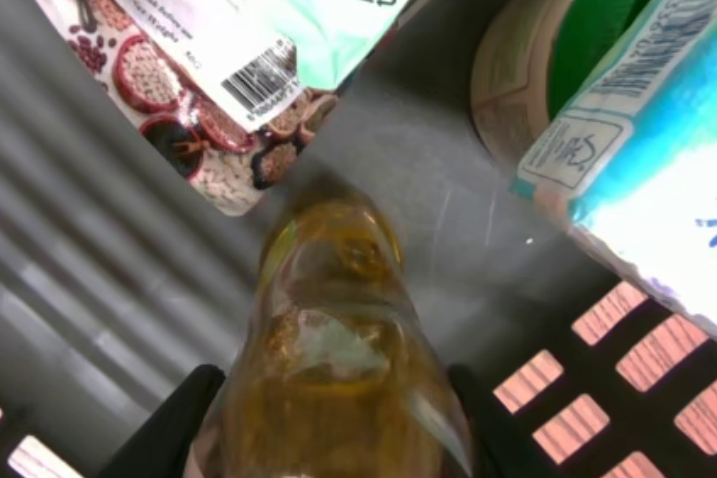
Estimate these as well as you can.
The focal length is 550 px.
pointing at the blue-and-white tissue pack: required horizontal and vertical move
I need it in metres. Leave out the unit. Count left and down as positive.
[-0.047, -0.045]
